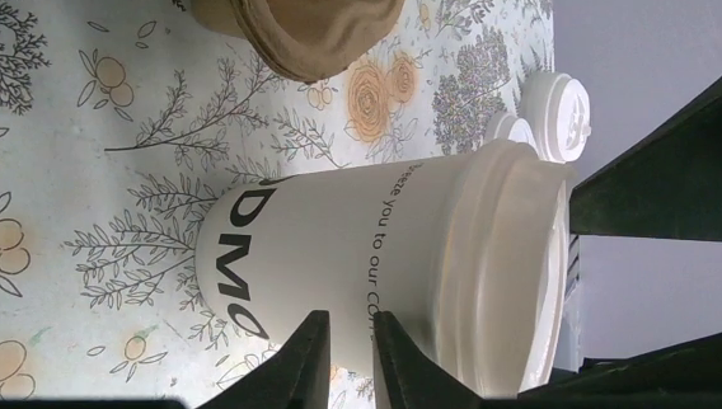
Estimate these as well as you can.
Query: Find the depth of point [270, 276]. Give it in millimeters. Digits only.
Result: 181
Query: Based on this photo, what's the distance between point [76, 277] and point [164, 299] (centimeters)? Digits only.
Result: 3.5
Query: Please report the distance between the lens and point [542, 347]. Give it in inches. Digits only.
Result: 5.7
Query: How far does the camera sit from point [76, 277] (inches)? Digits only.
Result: 6.8
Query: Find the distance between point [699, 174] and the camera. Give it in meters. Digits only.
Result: 0.171
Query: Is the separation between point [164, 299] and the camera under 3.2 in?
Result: No.
